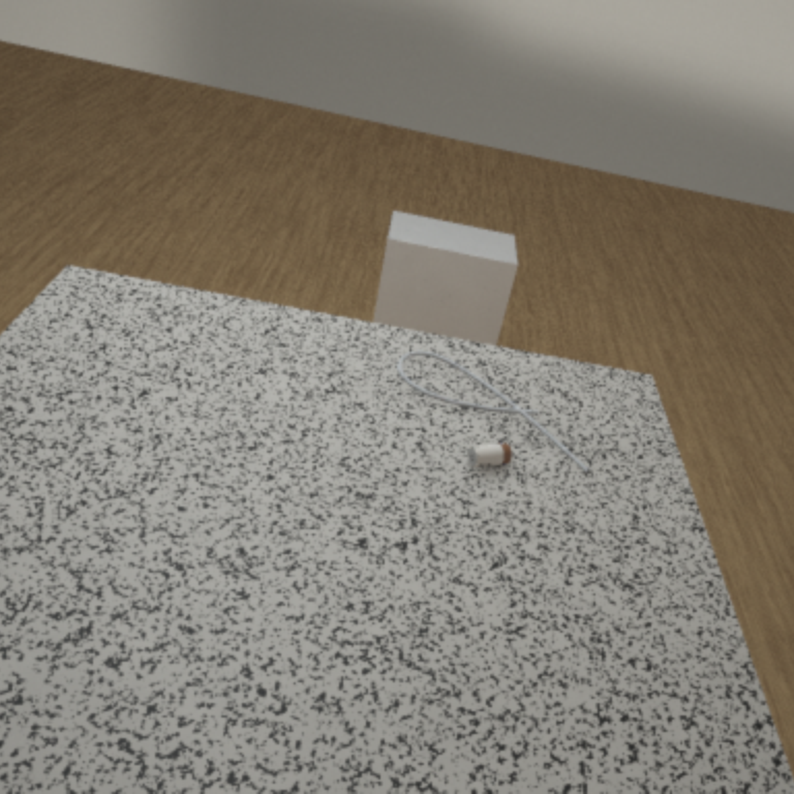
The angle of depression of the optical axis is 34°.
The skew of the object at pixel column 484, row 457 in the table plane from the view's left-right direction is 20°.
